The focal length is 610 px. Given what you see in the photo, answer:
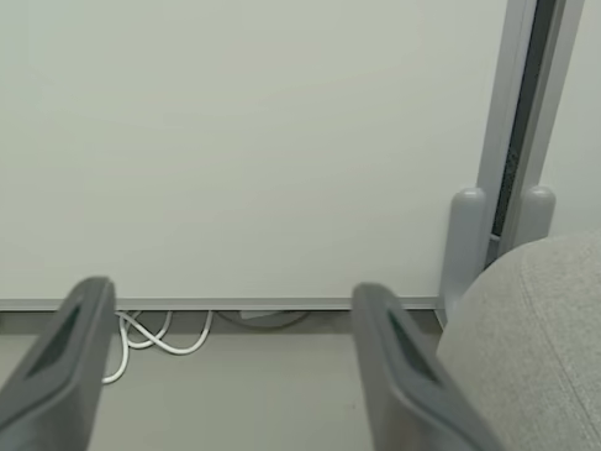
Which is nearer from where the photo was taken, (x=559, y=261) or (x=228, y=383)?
(x=559, y=261)

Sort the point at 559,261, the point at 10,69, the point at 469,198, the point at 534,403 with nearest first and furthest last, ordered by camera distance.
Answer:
the point at 534,403, the point at 559,261, the point at 10,69, the point at 469,198

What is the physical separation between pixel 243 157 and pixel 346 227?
0.521 ft

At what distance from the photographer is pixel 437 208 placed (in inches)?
30.16

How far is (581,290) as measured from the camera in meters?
0.393

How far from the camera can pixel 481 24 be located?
0.658 m

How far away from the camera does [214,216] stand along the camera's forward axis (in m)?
0.760

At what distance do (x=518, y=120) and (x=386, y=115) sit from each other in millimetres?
156

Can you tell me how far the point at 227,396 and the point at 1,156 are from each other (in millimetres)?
413

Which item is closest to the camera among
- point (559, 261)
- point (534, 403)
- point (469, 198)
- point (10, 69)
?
point (534, 403)

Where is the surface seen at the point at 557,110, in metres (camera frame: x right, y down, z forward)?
(0.282, -0.127, 0.710)

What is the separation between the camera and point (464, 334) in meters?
0.451

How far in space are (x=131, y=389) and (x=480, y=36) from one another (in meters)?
0.595

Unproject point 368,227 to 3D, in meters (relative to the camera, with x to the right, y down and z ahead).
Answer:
(0.083, 0.004, 0.775)

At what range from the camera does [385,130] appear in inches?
28.02

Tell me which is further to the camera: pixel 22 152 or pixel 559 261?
pixel 22 152

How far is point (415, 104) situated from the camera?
0.698 m

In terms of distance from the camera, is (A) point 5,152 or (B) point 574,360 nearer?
(B) point 574,360

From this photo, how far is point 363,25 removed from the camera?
0.654 meters

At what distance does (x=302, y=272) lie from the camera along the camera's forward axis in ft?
2.649

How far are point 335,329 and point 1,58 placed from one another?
56.3 centimetres

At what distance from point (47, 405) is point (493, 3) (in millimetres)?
666

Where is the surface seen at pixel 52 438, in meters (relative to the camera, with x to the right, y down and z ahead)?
(-0.033, 0.028, 0.075)
